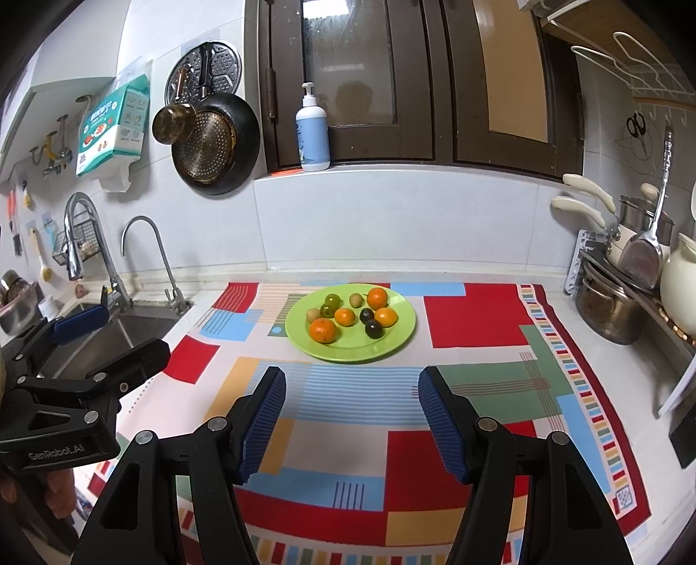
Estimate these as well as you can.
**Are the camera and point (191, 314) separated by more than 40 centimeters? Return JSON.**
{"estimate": true}

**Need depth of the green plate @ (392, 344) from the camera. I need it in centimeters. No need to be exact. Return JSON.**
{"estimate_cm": 39}

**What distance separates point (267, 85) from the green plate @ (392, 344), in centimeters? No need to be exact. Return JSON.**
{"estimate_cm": 58}

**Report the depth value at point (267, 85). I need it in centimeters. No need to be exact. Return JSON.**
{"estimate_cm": 45}

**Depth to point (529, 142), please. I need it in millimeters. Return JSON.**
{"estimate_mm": 438}

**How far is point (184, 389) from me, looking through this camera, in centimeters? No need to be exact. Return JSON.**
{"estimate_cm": 33}

